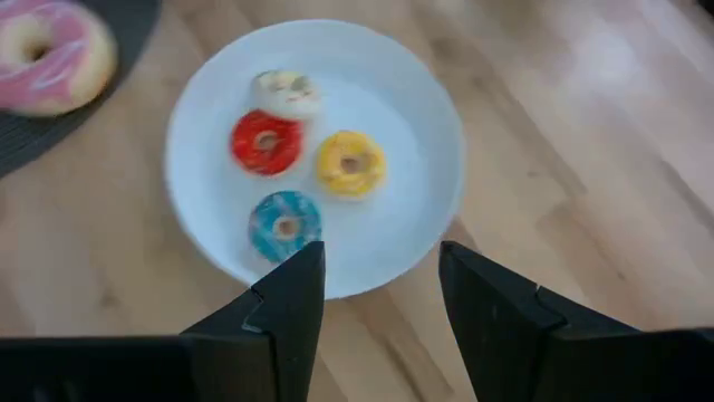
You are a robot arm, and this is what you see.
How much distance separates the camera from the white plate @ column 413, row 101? 270 mm
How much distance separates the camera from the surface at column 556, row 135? 291 mm
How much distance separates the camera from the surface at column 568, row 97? 301 mm
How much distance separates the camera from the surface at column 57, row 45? 226 mm
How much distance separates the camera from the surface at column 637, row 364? 43 mm
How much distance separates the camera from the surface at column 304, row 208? 234 mm
